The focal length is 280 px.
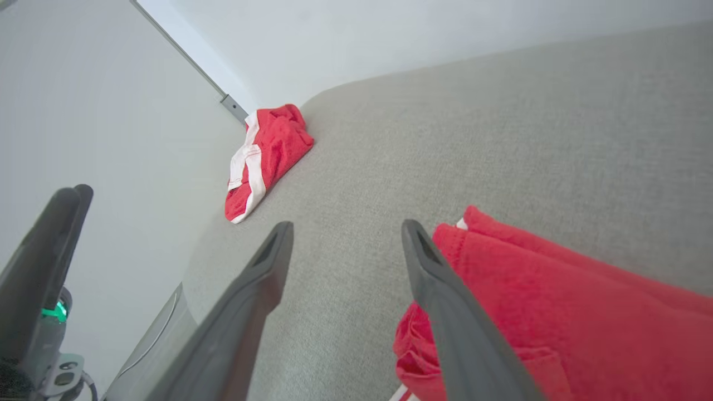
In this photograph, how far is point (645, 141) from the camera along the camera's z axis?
16.9cm

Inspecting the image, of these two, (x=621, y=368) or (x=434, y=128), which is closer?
(x=621, y=368)

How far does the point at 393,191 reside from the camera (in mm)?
271

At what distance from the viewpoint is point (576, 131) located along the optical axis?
201 mm

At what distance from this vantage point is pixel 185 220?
40.27 inches

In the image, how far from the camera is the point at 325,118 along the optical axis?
49.1 centimetres

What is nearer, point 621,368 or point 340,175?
point 621,368

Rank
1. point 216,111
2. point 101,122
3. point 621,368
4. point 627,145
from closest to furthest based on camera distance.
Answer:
point 621,368 < point 627,145 < point 101,122 < point 216,111

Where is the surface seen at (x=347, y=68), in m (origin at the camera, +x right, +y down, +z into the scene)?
(-0.023, -0.375, 0.670)

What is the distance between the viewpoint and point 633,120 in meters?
0.18

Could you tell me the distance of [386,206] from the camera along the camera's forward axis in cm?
26.5

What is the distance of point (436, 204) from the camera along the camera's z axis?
233mm

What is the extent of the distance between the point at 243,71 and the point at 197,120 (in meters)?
0.27

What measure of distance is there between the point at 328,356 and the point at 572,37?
545 millimetres

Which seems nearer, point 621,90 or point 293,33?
point 621,90

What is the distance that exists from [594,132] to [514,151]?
53 mm

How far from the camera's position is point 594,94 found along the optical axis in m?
0.21

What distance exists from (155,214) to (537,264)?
115.7cm

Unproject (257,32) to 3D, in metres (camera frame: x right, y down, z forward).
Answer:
(-0.269, -0.509, 0.725)

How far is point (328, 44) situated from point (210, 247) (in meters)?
0.53

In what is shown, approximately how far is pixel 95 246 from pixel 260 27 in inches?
34.22

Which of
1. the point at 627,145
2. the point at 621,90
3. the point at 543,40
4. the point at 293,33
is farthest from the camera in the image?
the point at 293,33

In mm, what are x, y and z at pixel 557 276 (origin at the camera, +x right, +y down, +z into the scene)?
(111, 31, 148)
